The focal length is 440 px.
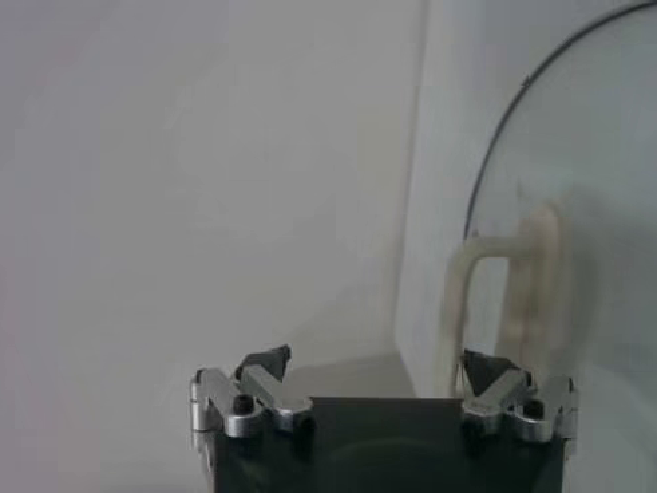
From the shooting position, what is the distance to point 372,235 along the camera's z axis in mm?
537

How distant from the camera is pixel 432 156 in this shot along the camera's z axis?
0.429m

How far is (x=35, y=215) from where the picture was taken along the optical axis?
504 mm

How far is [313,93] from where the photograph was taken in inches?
18.90

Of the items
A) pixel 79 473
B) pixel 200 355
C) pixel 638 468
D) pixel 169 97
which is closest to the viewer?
pixel 638 468

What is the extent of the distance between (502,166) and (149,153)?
0.378 metres

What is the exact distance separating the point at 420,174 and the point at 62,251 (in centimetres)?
41.4

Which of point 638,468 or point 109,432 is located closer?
point 638,468

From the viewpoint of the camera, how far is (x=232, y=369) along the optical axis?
0.587 m

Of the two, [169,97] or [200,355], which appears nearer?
[169,97]

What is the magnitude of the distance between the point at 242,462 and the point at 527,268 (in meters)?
0.146

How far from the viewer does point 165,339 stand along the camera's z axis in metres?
0.568

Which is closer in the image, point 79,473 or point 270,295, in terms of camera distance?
point 270,295

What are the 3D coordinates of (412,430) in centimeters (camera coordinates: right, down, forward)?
(2.8, 6.2, 14.5)

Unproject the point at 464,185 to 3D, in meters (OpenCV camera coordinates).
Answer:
(0.110, -0.049, 0.346)

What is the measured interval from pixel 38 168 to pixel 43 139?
0.031 m

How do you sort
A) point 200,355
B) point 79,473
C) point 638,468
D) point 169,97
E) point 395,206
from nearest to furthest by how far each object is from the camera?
point 638,468, point 169,97, point 395,206, point 200,355, point 79,473

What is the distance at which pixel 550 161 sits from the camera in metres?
0.222

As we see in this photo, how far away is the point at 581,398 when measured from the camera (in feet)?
0.632

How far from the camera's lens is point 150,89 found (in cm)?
47.0

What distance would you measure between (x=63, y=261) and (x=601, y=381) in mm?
546

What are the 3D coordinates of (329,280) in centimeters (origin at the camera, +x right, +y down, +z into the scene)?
(0.3, 4.3, 55.3)

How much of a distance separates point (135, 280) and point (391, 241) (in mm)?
310
